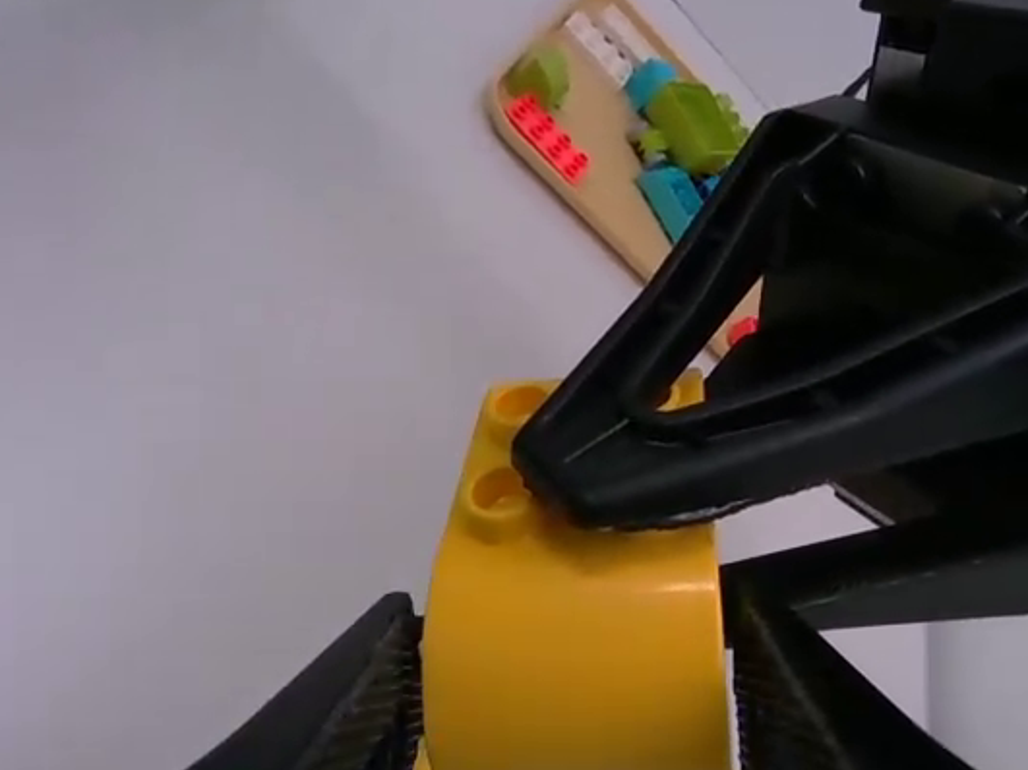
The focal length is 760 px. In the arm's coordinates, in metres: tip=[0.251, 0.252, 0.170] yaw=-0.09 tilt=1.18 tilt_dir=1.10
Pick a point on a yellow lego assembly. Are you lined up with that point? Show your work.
Yellow lego assembly: pixel (577, 707)
Where the gripper would land if it went straight down: (579, 633)
Offset right in the picture ≈ -0.010 m
Offset up in the picture ≈ -0.011 m
Picture right, in the arm's axes = (cos(yaw), sin(yaw)) = (cos(-0.09), sin(-0.09)) = (0.996, -0.090)
Picture up, in the arm's axes = (-sin(yaw), cos(yaw)) = (0.090, 0.996)
Move = offset right · picture right + offset up · picture up = -0.010 · (0.996, -0.090) + (-0.011) · (0.090, 0.996) = (-0.011, -0.010) m
Target = tip + move = (0.251, 0.252) + (-0.011, -0.010) = (0.240, 0.242) m
Distance to move = √((-0.011)² + (-0.010)²) = 0.015 m
Lined up (within 0.02 m)? 0.015 < 0.02, so yes
